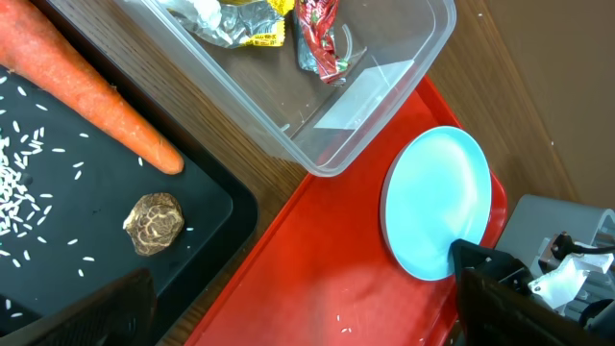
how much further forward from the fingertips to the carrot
12 centimetres.
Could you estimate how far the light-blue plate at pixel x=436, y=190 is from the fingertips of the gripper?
34 centimetres.
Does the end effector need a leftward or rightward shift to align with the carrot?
Left.
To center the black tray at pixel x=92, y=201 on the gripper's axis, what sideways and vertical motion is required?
Left by 16 centimetres, down by 4 centimetres.
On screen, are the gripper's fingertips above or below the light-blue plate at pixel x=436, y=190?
Below.
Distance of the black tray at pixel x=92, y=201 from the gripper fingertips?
20 centimetres.
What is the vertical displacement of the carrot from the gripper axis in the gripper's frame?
Up by 5 centimetres.
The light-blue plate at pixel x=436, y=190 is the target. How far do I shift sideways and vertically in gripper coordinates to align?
Right by 16 centimetres, down by 12 centimetres.
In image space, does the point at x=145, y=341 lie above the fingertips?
No.
